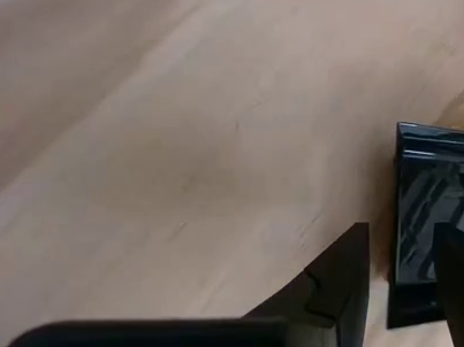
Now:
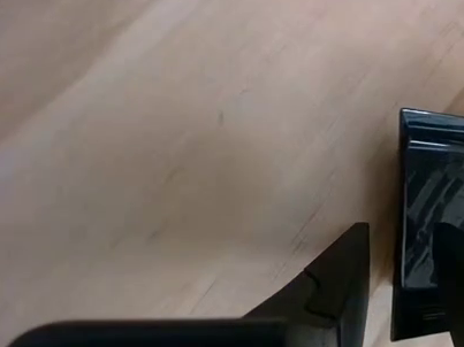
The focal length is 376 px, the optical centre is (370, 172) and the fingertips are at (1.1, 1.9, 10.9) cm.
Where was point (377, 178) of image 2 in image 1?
[374, 181]
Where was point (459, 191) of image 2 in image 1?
[446, 191]
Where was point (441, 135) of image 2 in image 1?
[432, 145]
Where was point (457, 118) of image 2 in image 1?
[447, 131]
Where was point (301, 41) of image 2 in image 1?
[307, 59]
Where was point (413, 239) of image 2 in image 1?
[403, 236]
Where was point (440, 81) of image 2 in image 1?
[431, 94]
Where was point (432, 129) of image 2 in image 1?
[424, 140]
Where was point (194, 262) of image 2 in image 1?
[206, 260]
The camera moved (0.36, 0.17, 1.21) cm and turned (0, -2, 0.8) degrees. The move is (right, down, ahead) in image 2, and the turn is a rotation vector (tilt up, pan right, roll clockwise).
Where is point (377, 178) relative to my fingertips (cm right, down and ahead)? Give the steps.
In image 1: (374, 181)
Lens distortion: small
Corrected for the turn = (374, 181) rotated by (0, 2, -0.8) degrees = (387, 181)
Disparity in x = 387 - 377 = 10 px
Pixels from centre = 387 - 370 = 17 px
Depth = (focal length * move right - pixels from centre * move ahead) / disparity = (376 * 0.36 - 17 * 1.21) / 10 = (135.36 - 20.57) / 10 = 114.79 / 10 = 11.5 cm
Right of the camera = (x - centre x) * depth / focal length = (377 - 370) * 11.5 / 376 = 0.2 cm
Down from the camera = (y - centre y) * depth / focal length = (178 - 172) * 11.5 / 376 = 0.2 cm
From the fingertips = (right, down, depth) - fingertips = (0.2, 0.2, 11.5) - (1.1, 1.9, 10.9) = (-0.9, -1.7, 0.6) cm
Is that point where the fingertips would close? maybe
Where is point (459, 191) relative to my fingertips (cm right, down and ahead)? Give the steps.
In image 1: (446, 191)
Lens distortion: small
Corrected for the turn = (446, 191) rotated by (0, 2, -0.8) degrees = (460, 190)
Disparity in x = 460 - 459 = 1 px, too small to triangulate
Depth: about 12.6 cm
Right of the camera = (x - centre x) * depth / focal length = (459 - 370) * 12.6 / 376 = 3.0 cm
Down from the camera = (y - centre y) * depth / focal length = (191 - 172) * 12.6 / 376 = 0.6 cm
From the fingertips = (right, down, depth) - fingertips = (3.0, 0.6, 12.6) - (1.1, 1.9, 10.9) = (1.9, -1.3, 1.7) cm
Is that point where the fingertips would close? no
